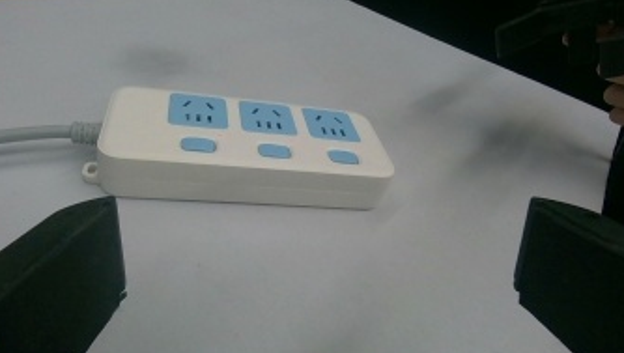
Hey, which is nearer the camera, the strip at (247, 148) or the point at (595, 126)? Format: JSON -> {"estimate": "strip at (247, 148)"}
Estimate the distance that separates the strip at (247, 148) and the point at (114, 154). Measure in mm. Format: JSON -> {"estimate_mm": 68}
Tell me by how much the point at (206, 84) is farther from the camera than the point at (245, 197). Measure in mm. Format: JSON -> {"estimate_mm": 98}
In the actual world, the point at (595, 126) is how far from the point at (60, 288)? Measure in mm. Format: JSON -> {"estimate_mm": 542}
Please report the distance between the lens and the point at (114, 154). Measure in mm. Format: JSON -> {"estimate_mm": 192}
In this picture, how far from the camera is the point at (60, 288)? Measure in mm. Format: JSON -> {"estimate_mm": 64}
